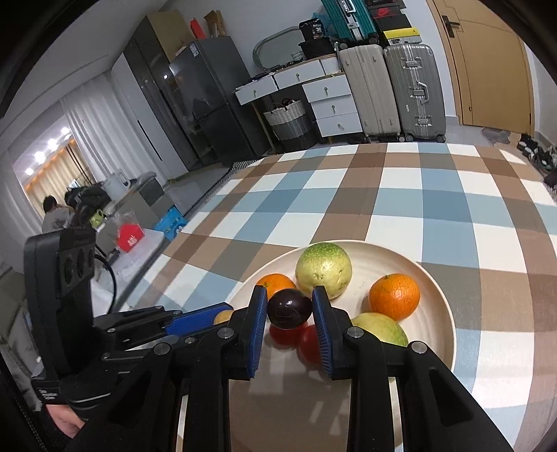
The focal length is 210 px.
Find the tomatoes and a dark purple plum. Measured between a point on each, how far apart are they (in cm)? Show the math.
Tomatoes: at (310, 342), depth ≈ 13.9 cm
Dark purple plum: at (290, 308), depth ≈ 12.1 cm
Difference in the image plane ≈ 3.6 cm
Depth difference = 13.9 − 12.1 = 1.8 cm
Distance = √(difference in the image plane² + depth difference²) = √(3.6² + 1.8²) = 4.0 cm
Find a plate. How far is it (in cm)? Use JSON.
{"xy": [432, 292], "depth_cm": 13.4}
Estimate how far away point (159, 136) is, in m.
2.346
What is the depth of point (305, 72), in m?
1.218
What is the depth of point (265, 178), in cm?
45.2
